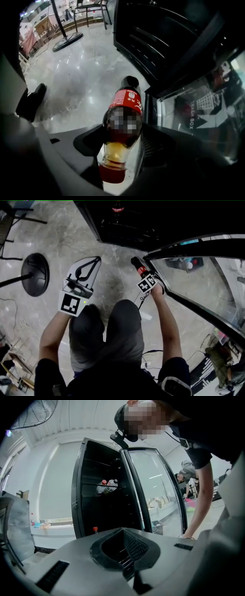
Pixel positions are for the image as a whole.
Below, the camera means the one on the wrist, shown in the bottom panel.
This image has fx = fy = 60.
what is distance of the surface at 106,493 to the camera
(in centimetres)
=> 33.3
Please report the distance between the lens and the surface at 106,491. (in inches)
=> 12.8
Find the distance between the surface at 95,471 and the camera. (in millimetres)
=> 359
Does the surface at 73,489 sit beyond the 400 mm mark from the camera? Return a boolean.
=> False
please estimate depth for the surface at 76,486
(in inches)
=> 7.1
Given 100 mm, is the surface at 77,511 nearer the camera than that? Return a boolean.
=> False
